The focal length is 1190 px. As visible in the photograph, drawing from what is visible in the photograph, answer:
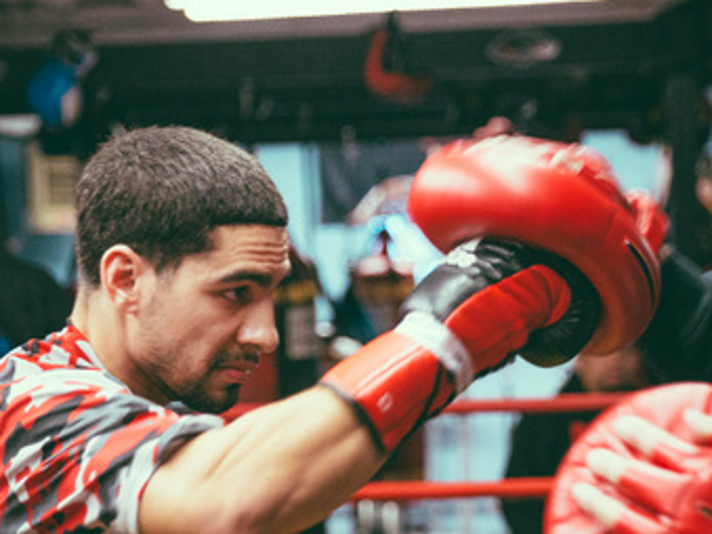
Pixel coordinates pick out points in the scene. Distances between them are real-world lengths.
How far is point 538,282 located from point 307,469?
365 mm

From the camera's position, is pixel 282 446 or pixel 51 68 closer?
pixel 282 446

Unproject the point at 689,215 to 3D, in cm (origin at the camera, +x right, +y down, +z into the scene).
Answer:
(109, -17, 391)

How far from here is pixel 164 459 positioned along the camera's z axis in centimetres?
98

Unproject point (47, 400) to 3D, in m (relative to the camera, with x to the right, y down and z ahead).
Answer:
(-0.28, 0.12, 1.07)

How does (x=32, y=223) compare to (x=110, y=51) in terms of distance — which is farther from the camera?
(x=32, y=223)

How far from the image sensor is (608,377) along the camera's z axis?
11.4 ft

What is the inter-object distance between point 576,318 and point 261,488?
50 cm

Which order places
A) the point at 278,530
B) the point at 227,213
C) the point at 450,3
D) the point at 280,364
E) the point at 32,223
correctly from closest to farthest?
the point at 278,530, the point at 227,213, the point at 280,364, the point at 450,3, the point at 32,223

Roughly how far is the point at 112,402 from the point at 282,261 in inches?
10.8

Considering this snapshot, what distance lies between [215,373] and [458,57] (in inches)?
146

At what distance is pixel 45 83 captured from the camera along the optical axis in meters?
4.70

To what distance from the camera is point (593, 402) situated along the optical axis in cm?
220

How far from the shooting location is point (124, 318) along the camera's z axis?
125 cm

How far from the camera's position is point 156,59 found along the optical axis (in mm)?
4853

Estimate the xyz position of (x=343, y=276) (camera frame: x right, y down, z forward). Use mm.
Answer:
(-105, 82, 9951)

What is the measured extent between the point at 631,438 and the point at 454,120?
4337mm

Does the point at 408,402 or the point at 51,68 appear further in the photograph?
the point at 51,68

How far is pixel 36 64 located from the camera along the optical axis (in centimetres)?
483

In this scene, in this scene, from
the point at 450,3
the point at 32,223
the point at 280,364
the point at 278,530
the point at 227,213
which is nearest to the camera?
the point at 278,530

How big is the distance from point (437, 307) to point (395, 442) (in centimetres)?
14

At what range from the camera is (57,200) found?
10.3 meters

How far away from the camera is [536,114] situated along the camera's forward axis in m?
5.10
